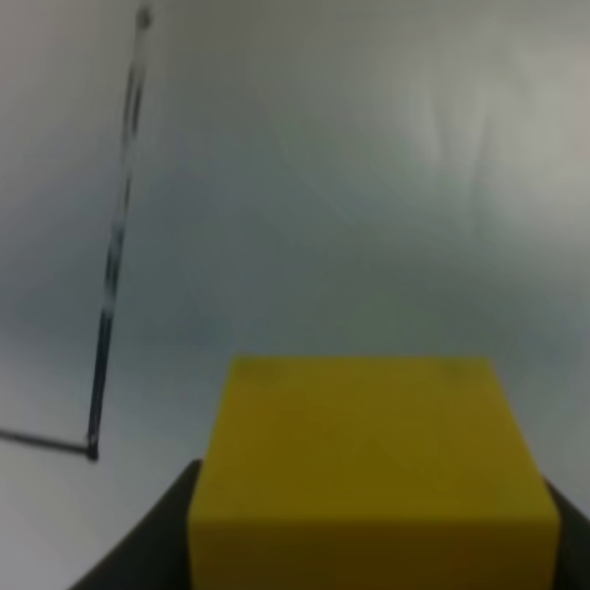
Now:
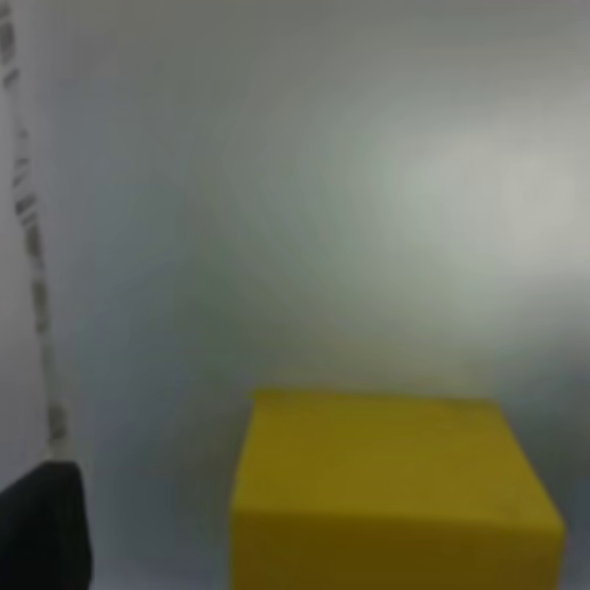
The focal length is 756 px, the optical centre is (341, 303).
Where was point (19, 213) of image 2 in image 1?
out of view
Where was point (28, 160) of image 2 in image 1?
out of view
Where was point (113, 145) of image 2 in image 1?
out of view
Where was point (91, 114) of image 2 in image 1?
out of view
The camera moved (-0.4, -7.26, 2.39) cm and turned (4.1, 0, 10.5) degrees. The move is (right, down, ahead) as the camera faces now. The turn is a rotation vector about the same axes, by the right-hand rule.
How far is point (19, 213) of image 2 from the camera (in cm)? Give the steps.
Match in image 1: out of view, so can't triangulate
Estimated depth ≈ 12.5 cm
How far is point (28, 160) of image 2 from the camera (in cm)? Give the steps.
Match in image 1: out of view, so can't triangulate
Estimated depth ≈ 12.3 cm
